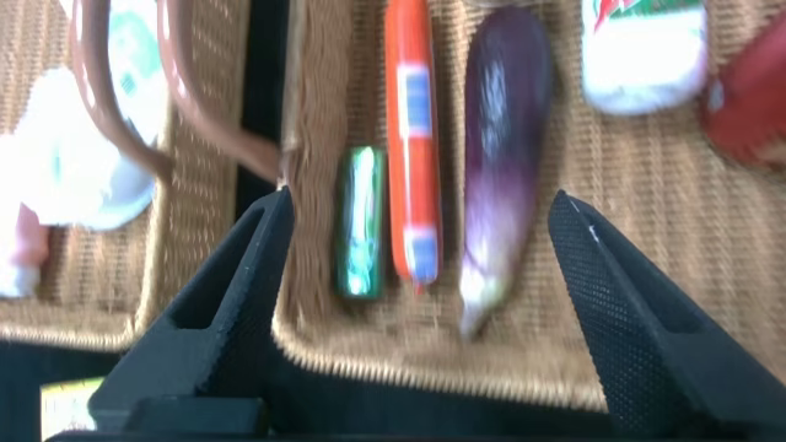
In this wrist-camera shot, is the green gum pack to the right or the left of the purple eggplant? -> left
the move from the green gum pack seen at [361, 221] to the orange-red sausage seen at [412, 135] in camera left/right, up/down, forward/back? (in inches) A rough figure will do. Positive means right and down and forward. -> 1, -2, 0
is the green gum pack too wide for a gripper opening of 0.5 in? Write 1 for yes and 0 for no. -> 1
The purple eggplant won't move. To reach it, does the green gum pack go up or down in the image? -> up
